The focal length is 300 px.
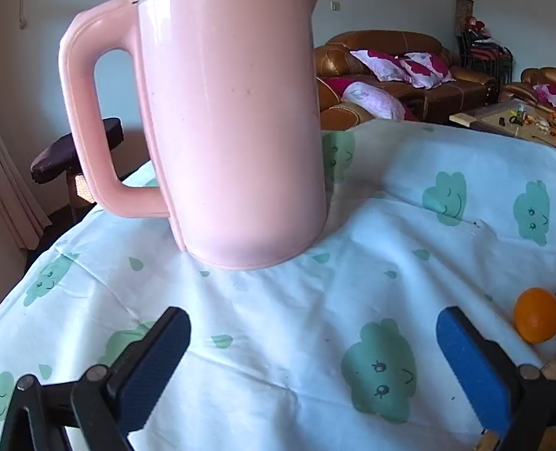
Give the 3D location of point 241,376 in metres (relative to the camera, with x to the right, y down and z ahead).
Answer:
(-0.023, 0.086, 0.154)

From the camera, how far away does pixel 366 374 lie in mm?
143

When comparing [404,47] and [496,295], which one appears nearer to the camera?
[496,295]

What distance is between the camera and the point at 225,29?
0.444ft

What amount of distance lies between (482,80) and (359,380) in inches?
142.36

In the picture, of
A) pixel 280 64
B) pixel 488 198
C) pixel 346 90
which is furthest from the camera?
pixel 346 90

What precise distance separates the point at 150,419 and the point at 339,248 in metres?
0.18

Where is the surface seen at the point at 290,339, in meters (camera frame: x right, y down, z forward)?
(0.006, 0.069, 0.171)

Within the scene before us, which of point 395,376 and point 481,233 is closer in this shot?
point 395,376

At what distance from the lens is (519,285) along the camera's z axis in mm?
171

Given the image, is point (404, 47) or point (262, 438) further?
point (404, 47)

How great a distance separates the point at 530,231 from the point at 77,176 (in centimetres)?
178.6

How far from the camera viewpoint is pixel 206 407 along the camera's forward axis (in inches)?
5.56

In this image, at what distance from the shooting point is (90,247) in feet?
0.73

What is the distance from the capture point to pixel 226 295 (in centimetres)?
20.8

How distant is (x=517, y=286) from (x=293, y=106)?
0.21m

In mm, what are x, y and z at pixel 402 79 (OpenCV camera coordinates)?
(933, -1138, 1952)

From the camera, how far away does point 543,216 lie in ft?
0.67

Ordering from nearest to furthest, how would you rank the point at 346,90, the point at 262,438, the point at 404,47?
the point at 262,438 → the point at 346,90 → the point at 404,47

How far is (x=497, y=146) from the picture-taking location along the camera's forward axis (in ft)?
0.75

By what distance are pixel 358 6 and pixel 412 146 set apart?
2.93 metres

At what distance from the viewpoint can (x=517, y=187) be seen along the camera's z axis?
213 millimetres

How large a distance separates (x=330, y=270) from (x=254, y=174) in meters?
0.09
